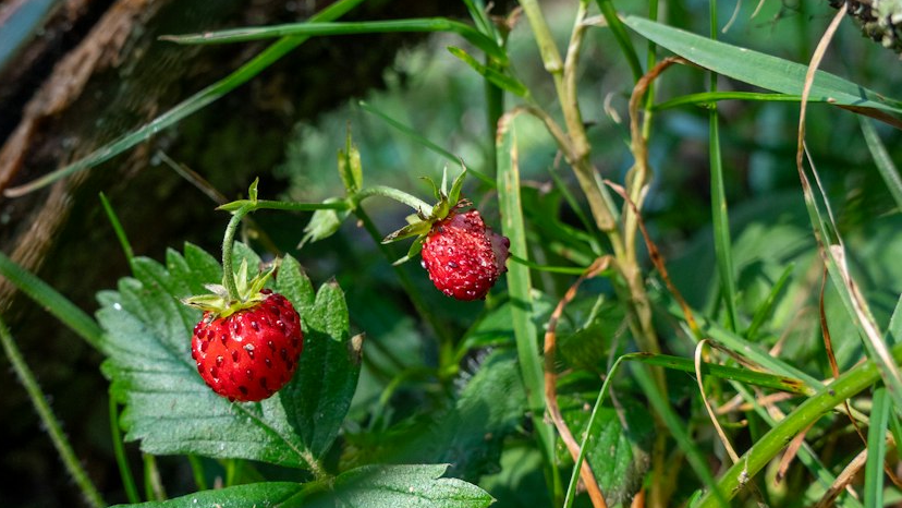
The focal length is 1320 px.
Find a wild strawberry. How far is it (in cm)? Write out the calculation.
Pixel: (248, 347)
Edge pixels: (203, 379), (299, 315)
Apparent span = sqrt((299 - 203)^2 + (379 - 315)^2) = 115 px
Physical span ≈ 1.2 cm
Distance = focal length * physical span / apparent span = 1320 * 1.2 / 115 = 13.8 cm
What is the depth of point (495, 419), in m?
0.154
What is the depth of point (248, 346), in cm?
13.5
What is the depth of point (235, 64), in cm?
20.4
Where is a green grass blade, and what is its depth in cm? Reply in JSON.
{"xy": [242, 72], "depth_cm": 15.4}
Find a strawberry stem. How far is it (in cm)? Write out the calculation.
Pixel: (229, 249)
Edge pixels: (229, 298), (242, 201)
Apparent span = sqrt((242 - 229)^2 + (298 - 201)^2) = 98 px
Physical span ≈ 1.0 cm
Distance = focal length * physical span / apparent span = 1320 * 1.0 / 98 = 13.5 cm
